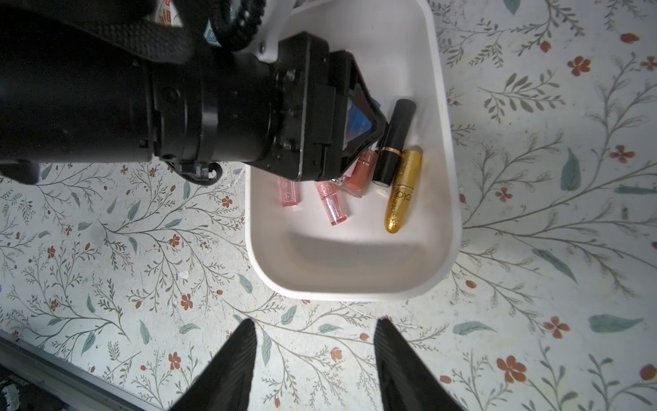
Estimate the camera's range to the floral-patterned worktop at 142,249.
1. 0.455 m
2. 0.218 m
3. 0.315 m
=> 3. 0.315 m
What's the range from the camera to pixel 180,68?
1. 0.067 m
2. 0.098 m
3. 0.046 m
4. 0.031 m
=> 2. 0.098 m
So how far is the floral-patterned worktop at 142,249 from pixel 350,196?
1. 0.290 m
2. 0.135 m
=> 1. 0.290 m
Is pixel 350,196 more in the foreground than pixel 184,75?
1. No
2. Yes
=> 1. No
